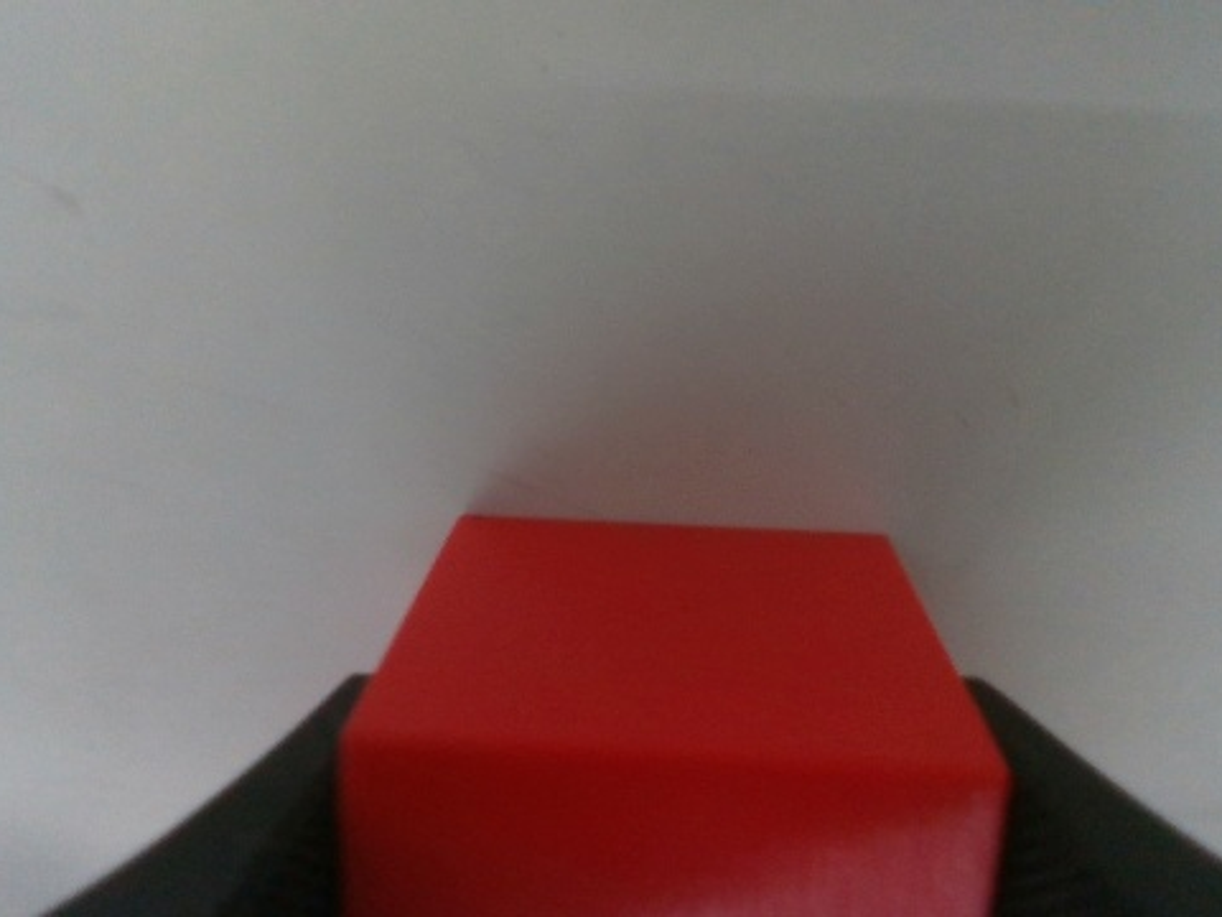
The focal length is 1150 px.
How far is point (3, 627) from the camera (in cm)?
13.3
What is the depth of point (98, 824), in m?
0.139
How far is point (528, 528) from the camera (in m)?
0.125
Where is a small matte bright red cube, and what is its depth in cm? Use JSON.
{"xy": [668, 734], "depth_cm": 8.9}
